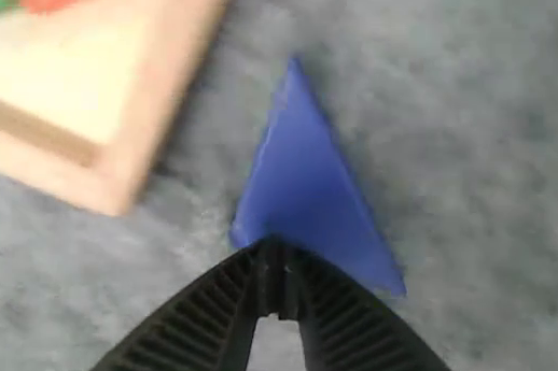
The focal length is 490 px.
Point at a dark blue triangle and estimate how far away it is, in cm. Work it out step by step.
Pixel: (310, 190)
Endpoints: (229, 232), (353, 173)
Size in the image = sqrt((353 - 229)**2 + (232 - 173)**2) = 137 px
Physical size ~ 3.5 cm
Depth = focal length * physical size / size in the image = 490 * 3.5 / 137 = 12.5 cm
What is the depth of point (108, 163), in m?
0.11
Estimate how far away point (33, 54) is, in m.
0.11
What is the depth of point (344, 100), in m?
0.11
